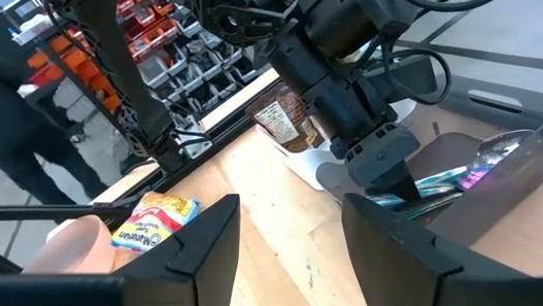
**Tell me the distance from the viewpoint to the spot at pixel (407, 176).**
32.2 cm

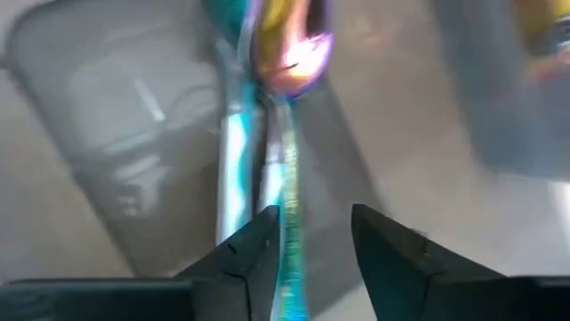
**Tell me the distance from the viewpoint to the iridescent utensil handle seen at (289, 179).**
11.6 cm

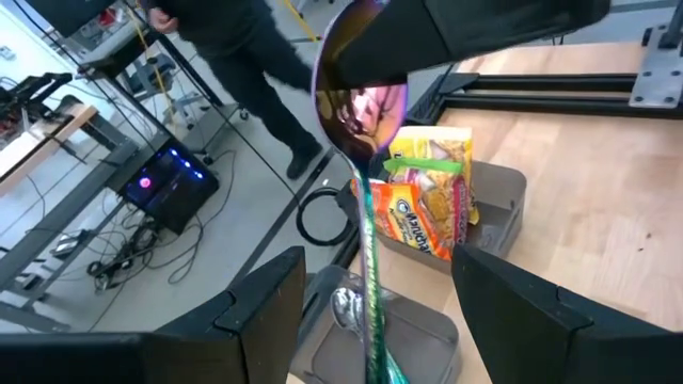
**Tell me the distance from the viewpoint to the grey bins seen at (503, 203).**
48.0 cm

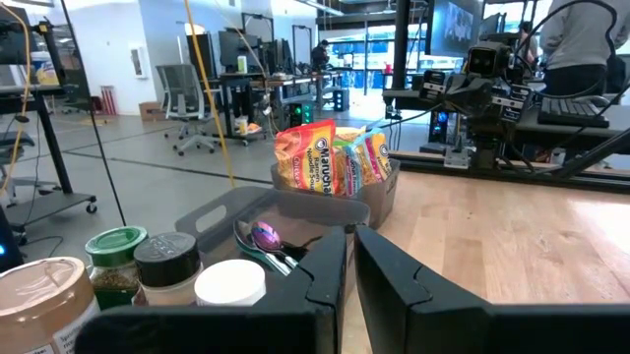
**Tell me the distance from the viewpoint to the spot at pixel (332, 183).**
48.7 cm

